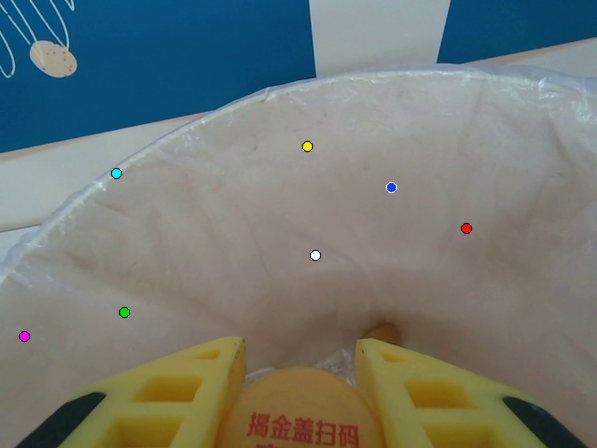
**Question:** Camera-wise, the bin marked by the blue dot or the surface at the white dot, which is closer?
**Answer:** the bin marked by the blue dot

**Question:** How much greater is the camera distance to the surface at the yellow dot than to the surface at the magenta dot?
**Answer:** approximately 3.7 cm

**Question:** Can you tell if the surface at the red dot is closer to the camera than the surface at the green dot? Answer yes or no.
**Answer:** no

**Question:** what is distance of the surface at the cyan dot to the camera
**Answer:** approximately 12.6 cm

